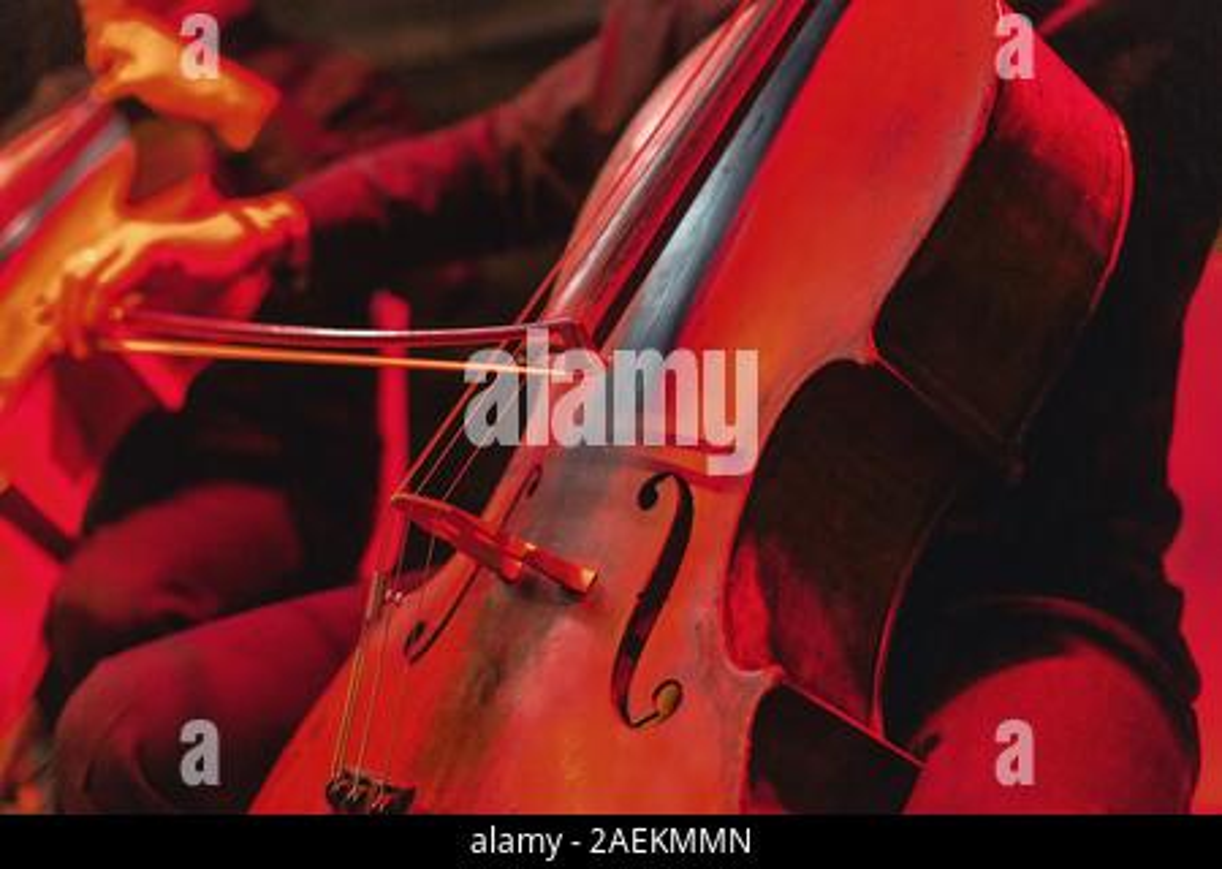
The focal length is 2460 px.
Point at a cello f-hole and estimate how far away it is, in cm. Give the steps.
Pixel: (653, 609)
Endpoints: (636, 729), (672, 473)
Span in pixels = √((672 - 636)² + (729 - 473)²) = 259 px
True span ≈ 13.0 cm
Depth = focal length · true span / span in pixels = 2460 · 13.0 / 259 = 123.5 cm
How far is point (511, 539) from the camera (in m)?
1.31
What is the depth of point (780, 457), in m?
1.28
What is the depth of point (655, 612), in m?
1.24
